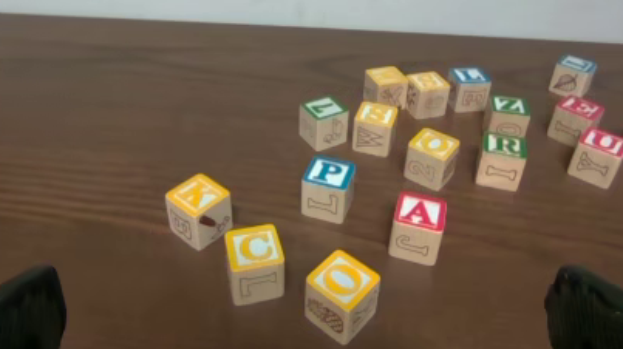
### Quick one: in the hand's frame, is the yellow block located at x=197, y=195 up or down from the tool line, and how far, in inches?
Down: 4.3in

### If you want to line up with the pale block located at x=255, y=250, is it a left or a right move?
Left

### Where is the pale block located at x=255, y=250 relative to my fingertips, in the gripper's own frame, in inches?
Left: 1.0in; down: 4.6in; forward: 5.8in

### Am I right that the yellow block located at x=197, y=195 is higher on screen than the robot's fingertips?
Yes

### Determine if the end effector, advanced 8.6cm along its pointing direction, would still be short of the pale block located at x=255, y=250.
Yes

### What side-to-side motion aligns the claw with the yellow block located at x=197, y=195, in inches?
Left: 2.6in

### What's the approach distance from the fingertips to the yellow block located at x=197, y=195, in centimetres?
19.1cm

